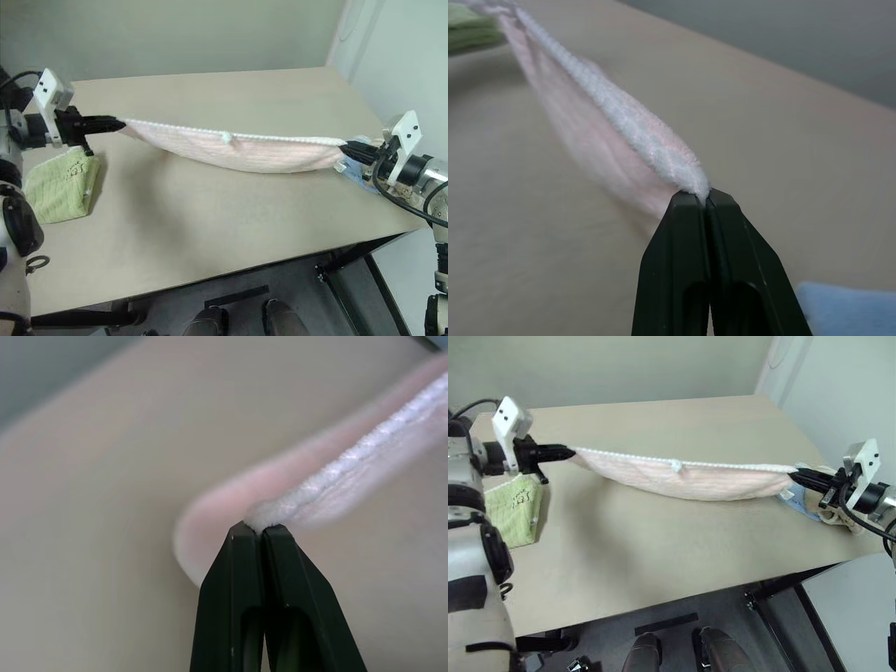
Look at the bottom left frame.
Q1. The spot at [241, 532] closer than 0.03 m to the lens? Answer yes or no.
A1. No

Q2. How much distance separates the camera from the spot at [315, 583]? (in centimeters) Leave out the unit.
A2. 6.5

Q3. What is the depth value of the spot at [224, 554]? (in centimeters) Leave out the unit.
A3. 7.2

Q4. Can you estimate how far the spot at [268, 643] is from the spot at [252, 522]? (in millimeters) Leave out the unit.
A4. 38

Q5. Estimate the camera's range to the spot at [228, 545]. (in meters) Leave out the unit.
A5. 0.074

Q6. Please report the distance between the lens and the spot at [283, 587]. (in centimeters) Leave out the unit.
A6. 6.2

